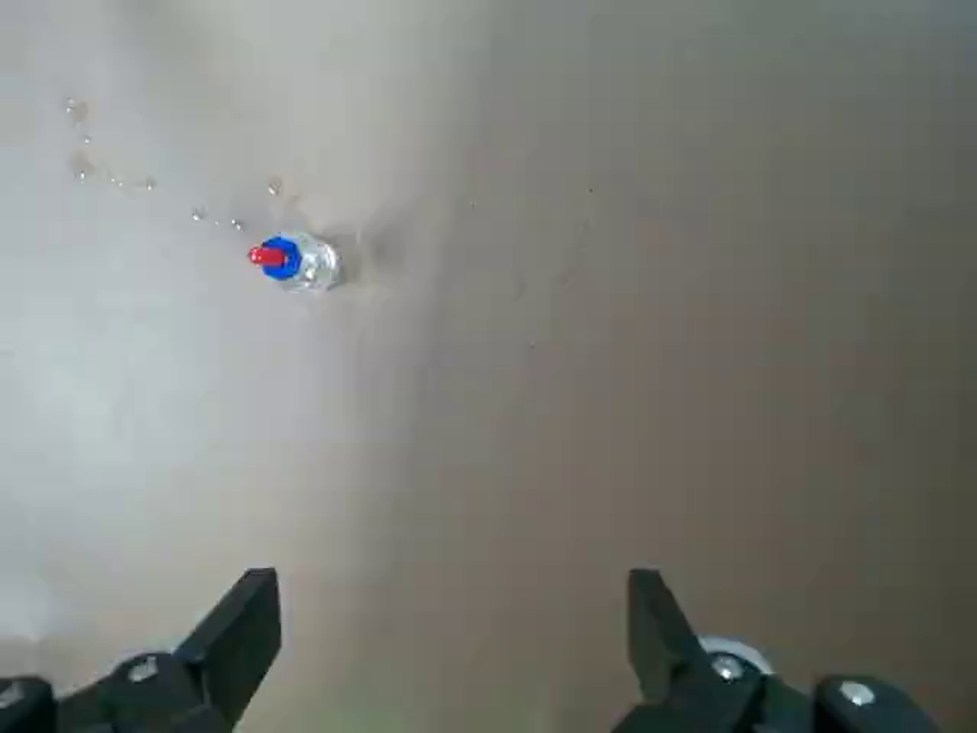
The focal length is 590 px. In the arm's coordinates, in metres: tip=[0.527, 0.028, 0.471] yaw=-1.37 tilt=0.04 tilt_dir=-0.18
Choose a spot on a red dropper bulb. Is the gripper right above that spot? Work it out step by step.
Red dropper bulb: at (263, 255)
Going straight down, the gripper lands at: (477, 386)
Error right in the image ≈ -0.174 m
Error up in the image ≈ 0.124 m
Image right, in the arm's axes = (cos(yaw), sin(yaw)) = (cos(-1.37), sin(-1.37)) = (0.199, -0.980)
Image up, in the arm's axes = (-sin(yaw), cos(yaw)) = (0.980, 0.199)
Move = error right × image right + error up × image up = -0.174 × (0.199, -0.980) + 0.124 × (0.980, 0.199) = (0.087, 0.195) m
Goal = tip + move = (0.527, 0.028) + (0.087, 0.195) = (0.614, 0.223) m
Distance to move = √(0.087² + 0.195²) = 0.214 m
Lined up (within 0.02 m)? 0.214 ≥ 0.02, so no
